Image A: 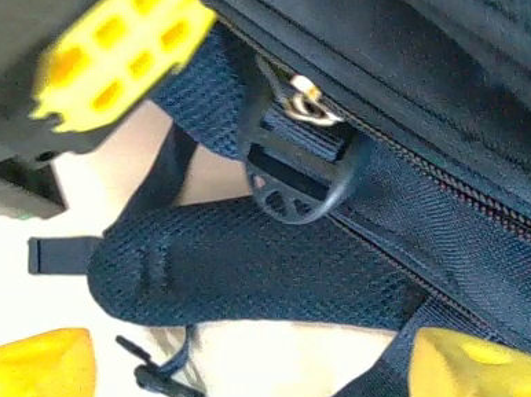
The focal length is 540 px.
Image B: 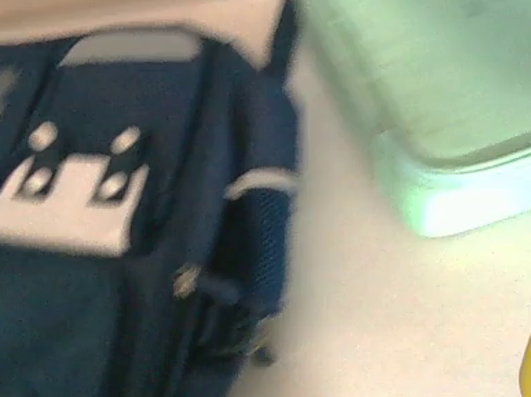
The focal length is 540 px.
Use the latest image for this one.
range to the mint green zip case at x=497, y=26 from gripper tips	12in
